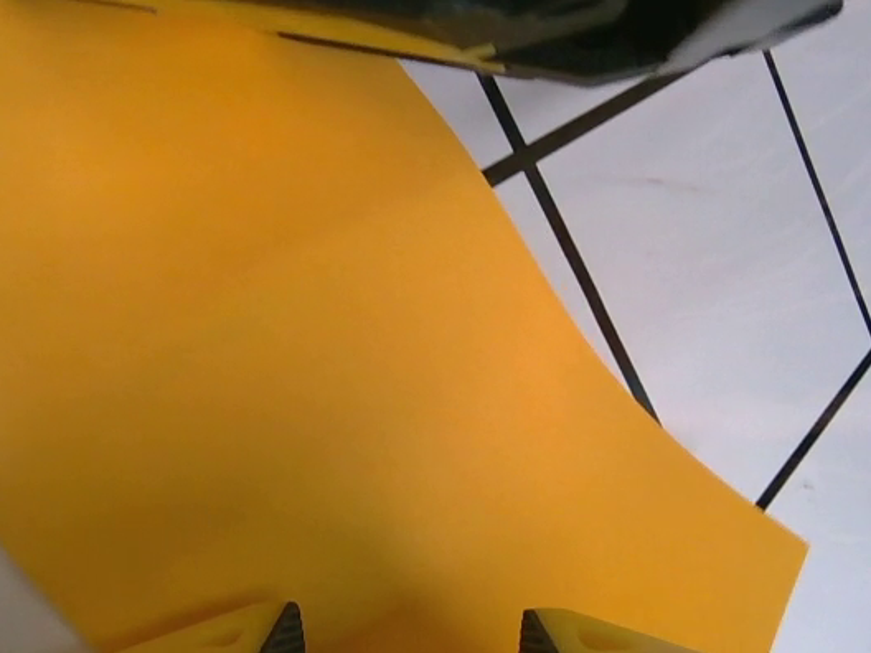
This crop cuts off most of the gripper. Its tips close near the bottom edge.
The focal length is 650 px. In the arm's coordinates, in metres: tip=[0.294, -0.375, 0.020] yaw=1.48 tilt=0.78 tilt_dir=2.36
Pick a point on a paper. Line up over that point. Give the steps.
Paper: at (291, 330)
Where the gripper would land: (375, 622)
Offset right in the image ≈ -0.016 m
Offset up in the image ≈ 0.045 m
Image right, in the arm's axes = (cos(yaw), sin(yaw)) = (cos(1.48), sin(1.48)) = (0.091, 0.996)
Image up, in the arm's axes = (-sin(yaw), cos(yaw)) = (-0.996, 0.091)
Move = offset right × image right + offset up × image up = -0.016 × (0.091, 0.996) + 0.045 × (-0.996, 0.091) = (-0.046, -0.012) m
Target = tip + move = (0.294, -0.375) + (-0.046, -0.012) = (0.248, -0.387) m
Distance to move = √((-0.046)² + (-0.012)²) = 0.048 m
Lined up already (within 0.02 m)? 0.048 ≥ 0.02, so no
